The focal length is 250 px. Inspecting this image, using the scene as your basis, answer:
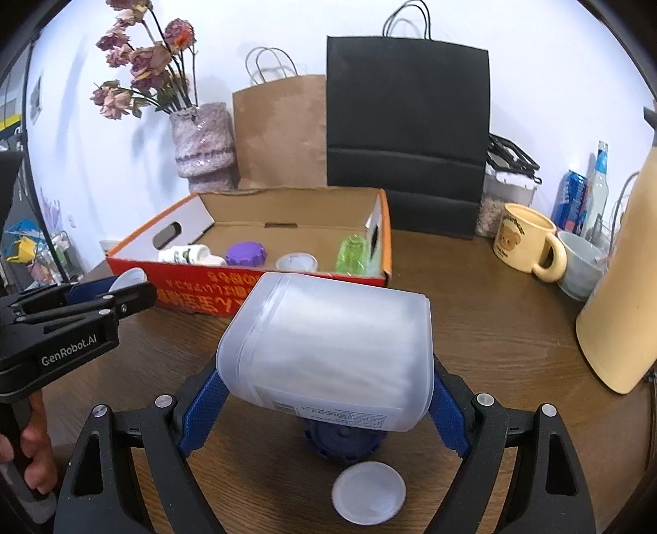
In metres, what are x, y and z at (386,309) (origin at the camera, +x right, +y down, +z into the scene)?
(0.025, 0.013, 0.102)

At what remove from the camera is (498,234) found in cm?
31.7

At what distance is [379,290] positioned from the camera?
11.1cm

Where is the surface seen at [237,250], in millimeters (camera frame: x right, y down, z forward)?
(-113, -36, 314)

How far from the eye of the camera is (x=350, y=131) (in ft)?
1.091

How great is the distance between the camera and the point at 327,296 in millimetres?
107

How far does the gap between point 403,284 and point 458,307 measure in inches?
2.70

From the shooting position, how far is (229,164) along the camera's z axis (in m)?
0.454

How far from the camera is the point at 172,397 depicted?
6.9 cm

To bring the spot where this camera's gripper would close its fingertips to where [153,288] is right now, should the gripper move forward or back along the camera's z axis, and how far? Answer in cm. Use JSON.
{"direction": "forward", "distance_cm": 2.4}

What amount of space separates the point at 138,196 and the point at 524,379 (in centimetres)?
101.1

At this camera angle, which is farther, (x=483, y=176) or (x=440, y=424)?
(x=483, y=176)

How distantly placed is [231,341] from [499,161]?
42.4 cm

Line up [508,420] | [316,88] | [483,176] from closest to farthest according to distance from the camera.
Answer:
[508,420] < [483,176] < [316,88]

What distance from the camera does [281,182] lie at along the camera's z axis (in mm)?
444

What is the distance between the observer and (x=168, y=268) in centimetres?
20.4

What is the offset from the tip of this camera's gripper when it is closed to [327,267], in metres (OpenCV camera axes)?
(0.003, -0.051, 0.179)

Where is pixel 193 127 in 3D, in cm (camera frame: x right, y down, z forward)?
(-24.7, -28.5, 36.6)

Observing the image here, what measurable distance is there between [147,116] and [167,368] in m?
0.715

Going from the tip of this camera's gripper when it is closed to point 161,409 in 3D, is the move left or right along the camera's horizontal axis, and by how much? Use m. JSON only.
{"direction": "left", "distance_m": 0.055}

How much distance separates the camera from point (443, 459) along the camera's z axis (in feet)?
0.403

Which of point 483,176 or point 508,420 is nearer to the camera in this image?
point 508,420

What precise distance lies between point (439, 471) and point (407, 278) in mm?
214

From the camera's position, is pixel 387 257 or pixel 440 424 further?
pixel 387 257

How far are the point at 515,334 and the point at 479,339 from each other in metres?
0.050

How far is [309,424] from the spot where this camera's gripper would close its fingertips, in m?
0.054

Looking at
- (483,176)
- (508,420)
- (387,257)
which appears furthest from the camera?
(483,176)
